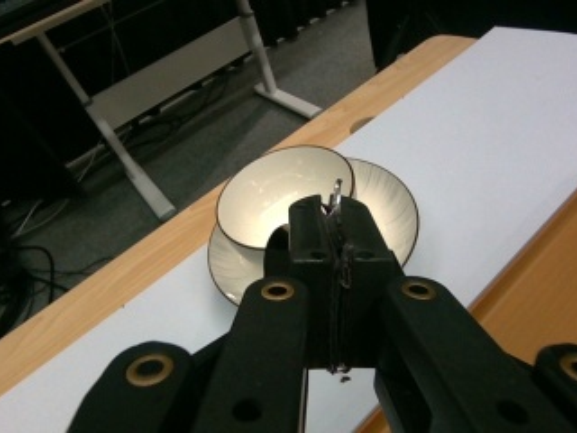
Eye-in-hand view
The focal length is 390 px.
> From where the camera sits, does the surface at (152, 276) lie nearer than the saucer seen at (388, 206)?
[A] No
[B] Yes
A
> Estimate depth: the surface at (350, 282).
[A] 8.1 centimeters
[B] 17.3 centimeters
A
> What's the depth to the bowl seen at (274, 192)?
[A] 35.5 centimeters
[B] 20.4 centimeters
A
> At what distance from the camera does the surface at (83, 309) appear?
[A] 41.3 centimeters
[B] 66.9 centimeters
A
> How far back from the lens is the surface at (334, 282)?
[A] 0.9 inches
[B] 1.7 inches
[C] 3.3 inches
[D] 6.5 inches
C
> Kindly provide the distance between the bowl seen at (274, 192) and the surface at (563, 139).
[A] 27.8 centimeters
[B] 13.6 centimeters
A
